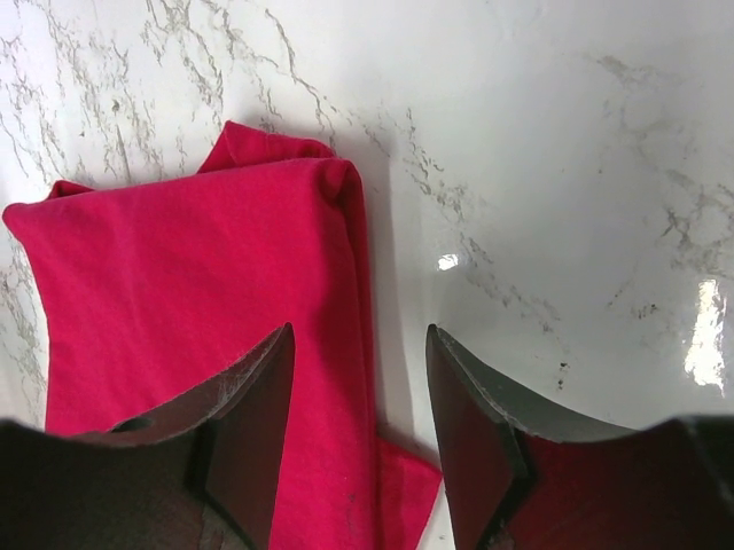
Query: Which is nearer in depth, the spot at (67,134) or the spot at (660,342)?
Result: the spot at (660,342)
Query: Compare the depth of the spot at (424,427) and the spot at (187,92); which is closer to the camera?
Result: the spot at (424,427)
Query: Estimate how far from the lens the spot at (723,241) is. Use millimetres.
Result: about 110 millimeters
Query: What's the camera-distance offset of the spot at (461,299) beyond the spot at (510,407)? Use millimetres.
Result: about 65 millimeters
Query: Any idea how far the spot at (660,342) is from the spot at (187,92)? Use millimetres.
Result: about 203 millimeters
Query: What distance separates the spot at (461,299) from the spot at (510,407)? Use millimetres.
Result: about 67 millimeters
